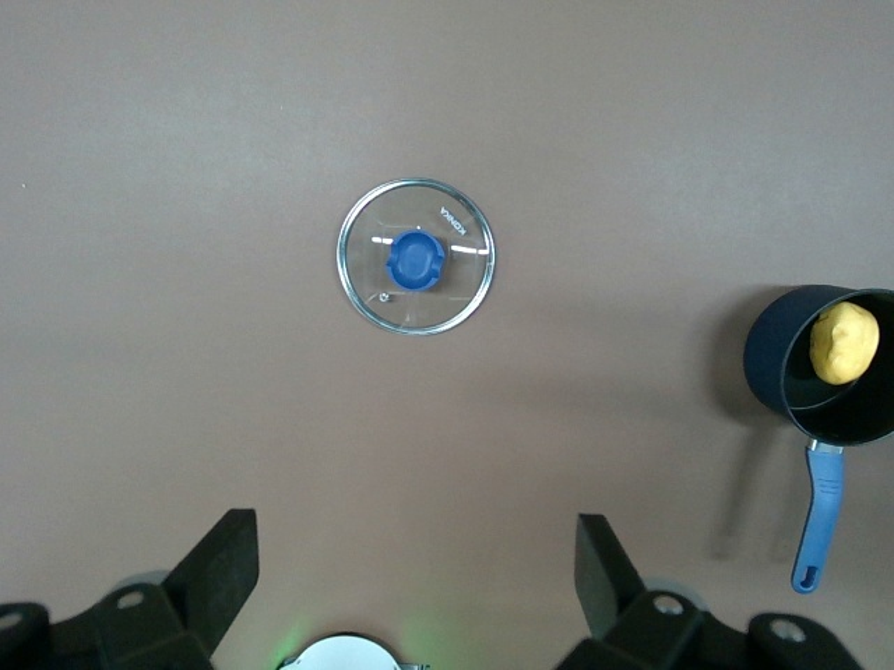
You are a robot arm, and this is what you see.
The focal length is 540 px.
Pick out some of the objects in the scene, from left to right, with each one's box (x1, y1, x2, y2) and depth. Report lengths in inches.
1. glass pot lid: [337, 179, 496, 335], 21.3 in
2. blue saucepan: [743, 285, 894, 593], 21.8 in
3. yellow potato: [810, 302, 880, 385], 22.3 in

